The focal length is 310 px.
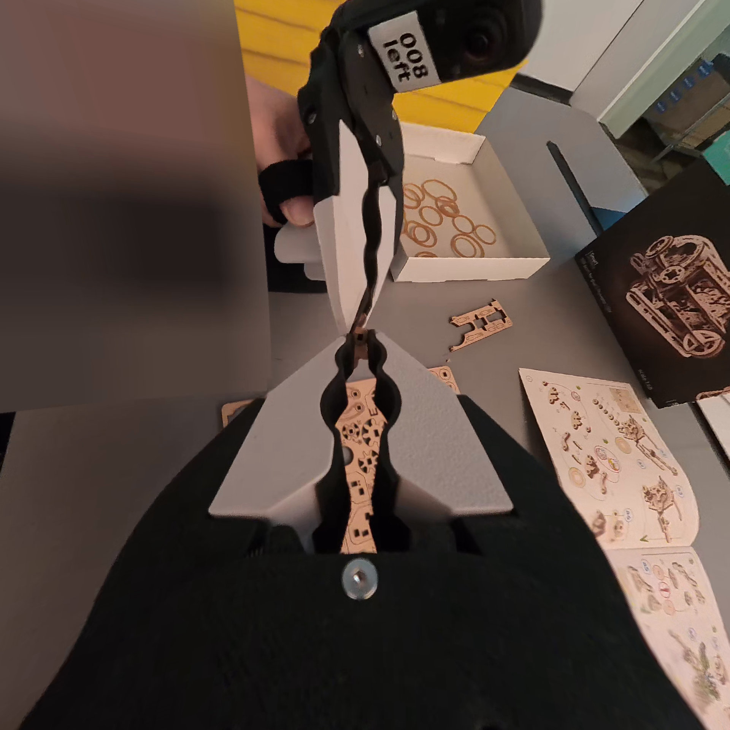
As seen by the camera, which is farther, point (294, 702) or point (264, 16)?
point (264, 16)

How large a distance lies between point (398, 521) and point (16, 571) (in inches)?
7.73

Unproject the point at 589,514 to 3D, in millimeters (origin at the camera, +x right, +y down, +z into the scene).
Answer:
(168, 112, 229)

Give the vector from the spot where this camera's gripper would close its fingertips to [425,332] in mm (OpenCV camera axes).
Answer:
(56, -16, 121)

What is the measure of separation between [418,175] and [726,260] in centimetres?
29.4

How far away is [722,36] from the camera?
2278 mm

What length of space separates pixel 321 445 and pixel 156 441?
0.511 ft

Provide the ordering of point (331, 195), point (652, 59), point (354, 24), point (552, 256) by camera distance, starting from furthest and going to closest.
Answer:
point (652, 59)
point (552, 256)
point (354, 24)
point (331, 195)

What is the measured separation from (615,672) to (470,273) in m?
0.299

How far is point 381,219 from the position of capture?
0.178 metres

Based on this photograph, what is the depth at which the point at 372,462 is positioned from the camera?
0.212 metres

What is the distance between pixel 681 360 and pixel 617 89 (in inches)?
132.93

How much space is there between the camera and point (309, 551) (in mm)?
180

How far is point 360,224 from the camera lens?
0.155 m

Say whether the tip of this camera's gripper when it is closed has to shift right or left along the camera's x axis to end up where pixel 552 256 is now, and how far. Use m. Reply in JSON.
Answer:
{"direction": "right", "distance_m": 0.231}

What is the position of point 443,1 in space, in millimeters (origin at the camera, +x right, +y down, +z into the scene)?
(36, -165, 140)

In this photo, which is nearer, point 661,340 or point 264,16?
point 264,16

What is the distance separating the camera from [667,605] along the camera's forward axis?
232 mm

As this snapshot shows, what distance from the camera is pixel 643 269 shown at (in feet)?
1.039

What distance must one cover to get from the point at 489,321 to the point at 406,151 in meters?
0.232

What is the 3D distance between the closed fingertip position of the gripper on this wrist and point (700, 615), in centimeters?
34.3

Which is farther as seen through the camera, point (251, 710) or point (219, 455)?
point (219, 455)

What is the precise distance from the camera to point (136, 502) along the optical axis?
16.9 centimetres

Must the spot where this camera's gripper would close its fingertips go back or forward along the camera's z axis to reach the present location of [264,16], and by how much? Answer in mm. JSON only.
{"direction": "forward", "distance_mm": 98}

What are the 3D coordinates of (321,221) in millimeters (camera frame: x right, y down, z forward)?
(-21, -68, 146)

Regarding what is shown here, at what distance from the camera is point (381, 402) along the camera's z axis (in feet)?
0.350

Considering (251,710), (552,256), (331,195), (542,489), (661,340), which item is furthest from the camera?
(552,256)
